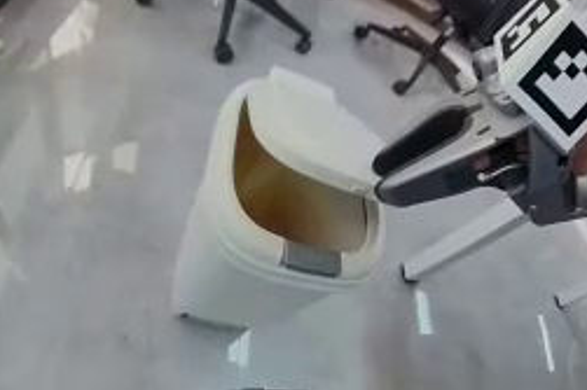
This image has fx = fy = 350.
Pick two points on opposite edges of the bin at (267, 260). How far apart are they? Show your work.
Physical span ≈ 21.8 cm
Opposite edges: (201, 182), (383, 235)
Span in pixels = √((383 − 201)² + (235 − 182)²) = 190 px
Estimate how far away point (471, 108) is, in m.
0.253
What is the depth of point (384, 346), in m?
0.784
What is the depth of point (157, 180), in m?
0.771
